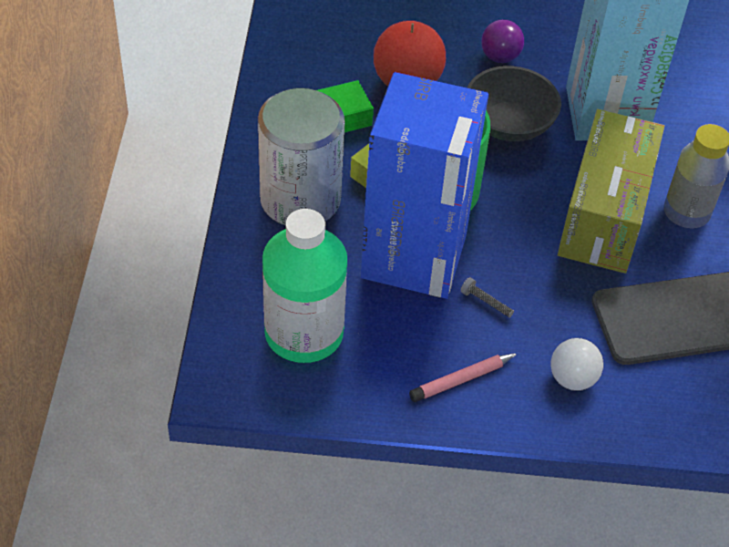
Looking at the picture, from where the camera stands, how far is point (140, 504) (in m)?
1.722

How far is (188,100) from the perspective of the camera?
216.9 centimetres

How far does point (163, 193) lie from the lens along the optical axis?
2.045 m

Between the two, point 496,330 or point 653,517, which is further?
point 653,517

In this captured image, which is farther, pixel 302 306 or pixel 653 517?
pixel 653 517

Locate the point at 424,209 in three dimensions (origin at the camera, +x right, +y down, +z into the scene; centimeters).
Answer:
(4.9, -5.2, 110.3)

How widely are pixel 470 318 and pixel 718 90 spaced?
394 millimetres

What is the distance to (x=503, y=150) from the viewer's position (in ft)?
4.263

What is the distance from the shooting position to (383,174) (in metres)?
1.084

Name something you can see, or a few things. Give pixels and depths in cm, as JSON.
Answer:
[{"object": "bolt", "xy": [485, 297], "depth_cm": 117.6}, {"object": "bottle", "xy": [698, 178], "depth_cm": 119.8}]

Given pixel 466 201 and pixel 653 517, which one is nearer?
pixel 466 201

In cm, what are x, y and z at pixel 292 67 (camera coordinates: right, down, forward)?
(-7.2, -20.6, 135.8)

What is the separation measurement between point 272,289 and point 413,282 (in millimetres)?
155

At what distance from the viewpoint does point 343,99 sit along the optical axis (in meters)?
1.297

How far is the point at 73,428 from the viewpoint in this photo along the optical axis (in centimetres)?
178.7

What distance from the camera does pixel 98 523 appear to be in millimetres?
1703

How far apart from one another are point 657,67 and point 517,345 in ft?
0.971

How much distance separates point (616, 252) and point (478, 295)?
12.9cm
